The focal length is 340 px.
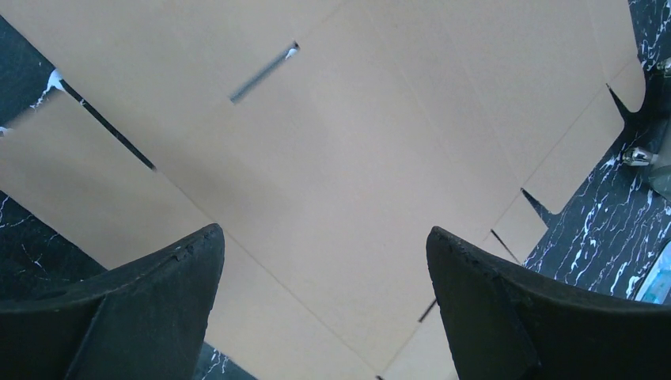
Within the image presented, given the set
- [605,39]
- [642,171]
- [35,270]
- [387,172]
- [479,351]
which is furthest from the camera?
[642,171]

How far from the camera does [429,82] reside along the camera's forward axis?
28.5 cm

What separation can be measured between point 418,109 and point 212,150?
0.169 meters

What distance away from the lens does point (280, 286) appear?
0.252 metres

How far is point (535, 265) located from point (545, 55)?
0.234 m

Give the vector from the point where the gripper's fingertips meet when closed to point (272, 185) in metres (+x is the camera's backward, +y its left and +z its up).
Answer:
(-0.088, 0.037, 0.023)

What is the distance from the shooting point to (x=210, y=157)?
216mm

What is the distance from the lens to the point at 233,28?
0.210 metres

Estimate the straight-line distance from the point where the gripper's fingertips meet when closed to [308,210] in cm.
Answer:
10.4

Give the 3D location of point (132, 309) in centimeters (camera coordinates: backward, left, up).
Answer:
(-8.1, 4.7, -2.8)

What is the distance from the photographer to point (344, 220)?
268mm

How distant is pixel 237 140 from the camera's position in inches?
8.72

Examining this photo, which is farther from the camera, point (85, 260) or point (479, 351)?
point (85, 260)

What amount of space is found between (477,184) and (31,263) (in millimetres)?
342

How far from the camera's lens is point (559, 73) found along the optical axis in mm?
362

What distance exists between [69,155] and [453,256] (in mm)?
199

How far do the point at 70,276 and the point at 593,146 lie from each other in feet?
1.746

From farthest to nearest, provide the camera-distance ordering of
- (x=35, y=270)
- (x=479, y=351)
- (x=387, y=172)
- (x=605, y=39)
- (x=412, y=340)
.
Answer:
(x=605, y=39) → (x=412, y=340) → (x=387, y=172) → (x=35, y=270) → (x=479, y=351)

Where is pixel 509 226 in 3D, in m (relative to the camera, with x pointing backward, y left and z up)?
(-0.365, -0.194, -0.035)

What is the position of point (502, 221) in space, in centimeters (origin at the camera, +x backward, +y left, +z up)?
(-35.7, -18.1, -2.9)

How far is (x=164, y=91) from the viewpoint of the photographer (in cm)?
19.8

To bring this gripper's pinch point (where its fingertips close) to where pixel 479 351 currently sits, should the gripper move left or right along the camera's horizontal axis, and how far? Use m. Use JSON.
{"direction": "right", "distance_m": 0.046}

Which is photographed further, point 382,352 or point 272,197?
point 382,352

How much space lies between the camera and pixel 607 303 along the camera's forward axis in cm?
6.9

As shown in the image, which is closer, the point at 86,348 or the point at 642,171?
the point at 86,348

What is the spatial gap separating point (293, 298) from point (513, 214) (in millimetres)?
255

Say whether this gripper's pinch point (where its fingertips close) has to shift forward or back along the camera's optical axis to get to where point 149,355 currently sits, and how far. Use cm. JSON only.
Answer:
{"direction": "back", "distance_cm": 6.1}
